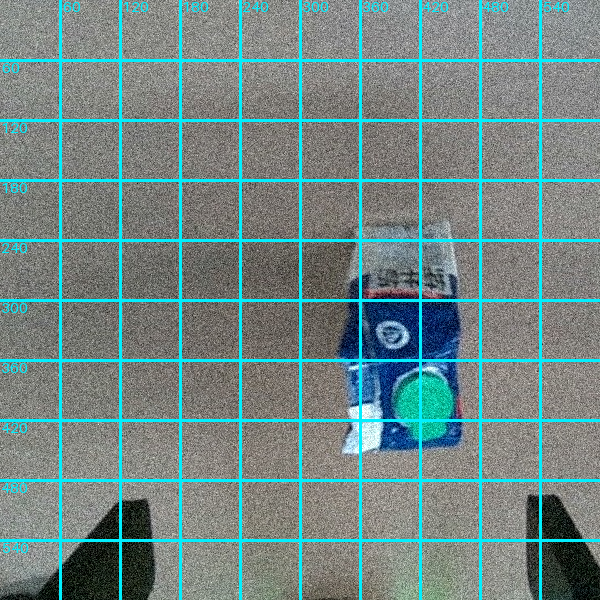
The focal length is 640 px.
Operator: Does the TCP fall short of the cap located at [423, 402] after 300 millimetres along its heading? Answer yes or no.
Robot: no
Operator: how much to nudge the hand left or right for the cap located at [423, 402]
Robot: The left/right displacement of the cap located at [423, 402] relative to the tool tip is 34 millimetres to the right.
